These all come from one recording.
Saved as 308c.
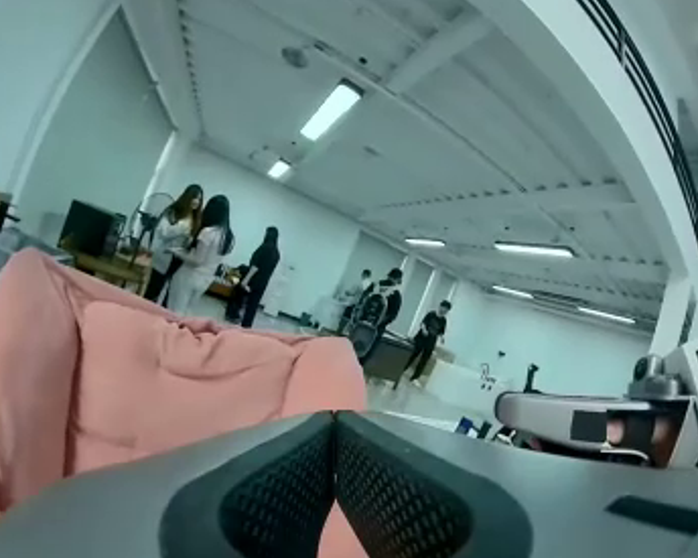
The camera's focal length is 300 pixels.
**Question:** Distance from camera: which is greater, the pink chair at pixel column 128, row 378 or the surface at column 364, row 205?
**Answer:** the surface at column 364, row 205

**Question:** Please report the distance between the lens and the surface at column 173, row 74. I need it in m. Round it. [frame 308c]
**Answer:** ~2.8 m

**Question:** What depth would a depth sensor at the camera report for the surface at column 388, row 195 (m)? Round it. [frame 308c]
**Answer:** ~4.9 m

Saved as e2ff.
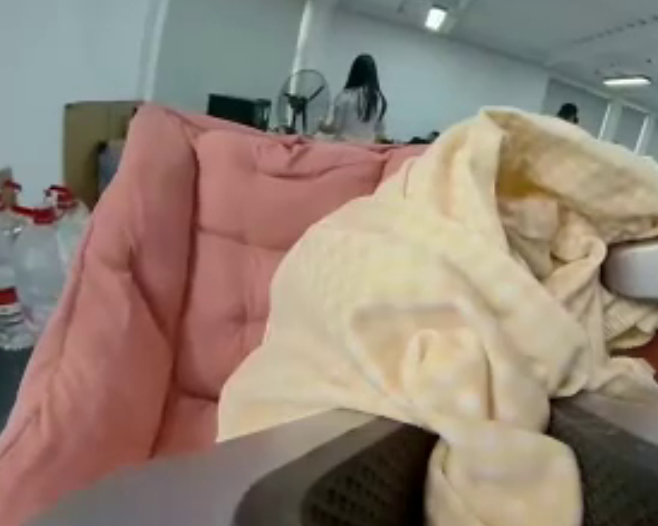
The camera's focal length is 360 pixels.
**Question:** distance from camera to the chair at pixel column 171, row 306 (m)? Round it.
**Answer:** ~0.7 m

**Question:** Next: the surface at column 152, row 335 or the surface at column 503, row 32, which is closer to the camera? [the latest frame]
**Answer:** the surface at column 152, row 335

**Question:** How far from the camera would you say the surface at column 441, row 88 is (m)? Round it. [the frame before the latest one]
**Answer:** ~2.1 m

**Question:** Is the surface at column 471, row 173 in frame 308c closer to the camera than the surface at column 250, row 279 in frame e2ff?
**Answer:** no

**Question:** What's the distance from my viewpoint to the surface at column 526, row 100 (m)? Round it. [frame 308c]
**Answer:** ~1.9 m

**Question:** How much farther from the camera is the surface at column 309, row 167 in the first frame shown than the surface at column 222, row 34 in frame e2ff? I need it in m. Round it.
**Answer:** 1.7 m

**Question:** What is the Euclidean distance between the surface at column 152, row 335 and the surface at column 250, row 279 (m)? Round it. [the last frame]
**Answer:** ~0.2 m

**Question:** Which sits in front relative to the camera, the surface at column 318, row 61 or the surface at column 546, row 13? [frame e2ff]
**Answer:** the surface at column 546, row 13

